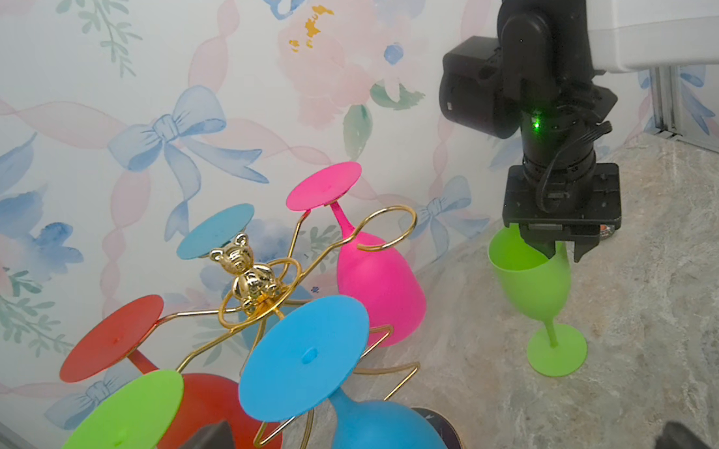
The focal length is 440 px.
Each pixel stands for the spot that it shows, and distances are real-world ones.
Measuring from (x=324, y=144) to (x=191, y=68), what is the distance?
0.635 feet

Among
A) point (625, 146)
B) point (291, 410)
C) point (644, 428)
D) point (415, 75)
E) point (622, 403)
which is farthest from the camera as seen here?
point (625, 146)

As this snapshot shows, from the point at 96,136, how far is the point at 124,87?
0.069m

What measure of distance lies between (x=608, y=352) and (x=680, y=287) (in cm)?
13.2

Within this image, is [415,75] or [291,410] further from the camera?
[415,75]

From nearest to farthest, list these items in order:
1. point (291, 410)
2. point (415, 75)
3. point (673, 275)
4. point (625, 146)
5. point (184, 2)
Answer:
point (291, 410) < point (673, 275) < point (184, 2) < point (415, 75) < point (625, 146)

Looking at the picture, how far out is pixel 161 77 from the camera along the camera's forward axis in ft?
1.997

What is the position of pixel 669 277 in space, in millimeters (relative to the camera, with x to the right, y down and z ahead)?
(410, 68, 517)

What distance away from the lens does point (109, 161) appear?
63.4 centimetres

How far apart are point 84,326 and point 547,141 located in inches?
26.80

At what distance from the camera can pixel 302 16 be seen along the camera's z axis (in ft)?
2.006

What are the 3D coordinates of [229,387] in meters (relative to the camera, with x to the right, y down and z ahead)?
(-0.109, 0.134, 0.429)

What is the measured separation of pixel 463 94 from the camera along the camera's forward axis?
33.8 cm

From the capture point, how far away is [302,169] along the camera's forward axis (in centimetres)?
69.1

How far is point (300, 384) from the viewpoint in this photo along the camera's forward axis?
0.241 metres

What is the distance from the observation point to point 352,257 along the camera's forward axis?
444 mm

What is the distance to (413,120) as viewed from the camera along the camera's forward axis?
69.8cm

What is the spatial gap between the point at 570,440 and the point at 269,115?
0.541 m

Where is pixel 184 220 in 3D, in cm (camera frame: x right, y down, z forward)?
(-23.7, -0.8, 68.3)

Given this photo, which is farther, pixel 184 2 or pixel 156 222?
pixel 156 222

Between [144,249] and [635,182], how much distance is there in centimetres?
77.1

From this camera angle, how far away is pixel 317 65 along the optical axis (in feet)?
2.095

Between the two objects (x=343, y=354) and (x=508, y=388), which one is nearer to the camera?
(x=343, y=354)
